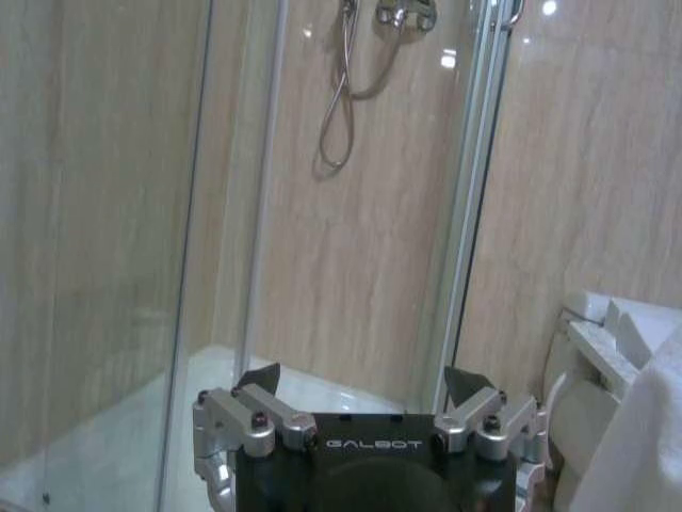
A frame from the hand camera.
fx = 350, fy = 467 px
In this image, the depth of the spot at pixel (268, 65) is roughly 0.59 m.
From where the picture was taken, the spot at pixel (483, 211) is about 1.23 m away.
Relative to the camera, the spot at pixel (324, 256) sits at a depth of 1.33 m.
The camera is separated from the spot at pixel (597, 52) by 1.19 m.
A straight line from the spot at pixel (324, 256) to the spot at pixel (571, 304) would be 0.85 m long.
